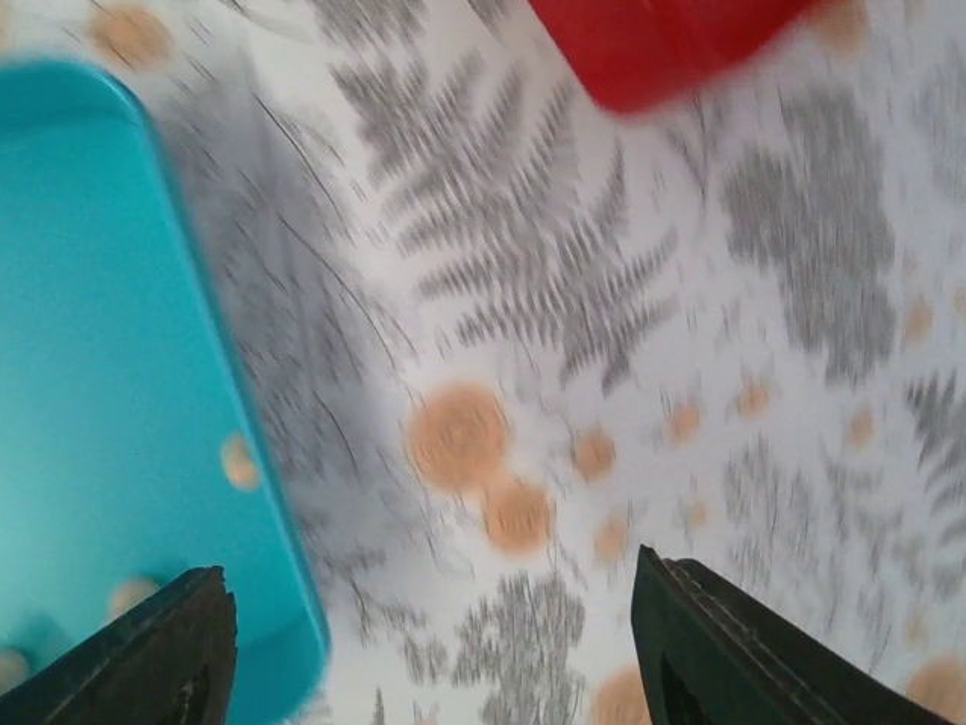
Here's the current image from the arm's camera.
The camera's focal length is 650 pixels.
How far are the gripper fingertips from the teal tray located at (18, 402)?

17.5 centimetres

my fingertips and the floral cloth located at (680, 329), less than 9 centimetres apart?

no

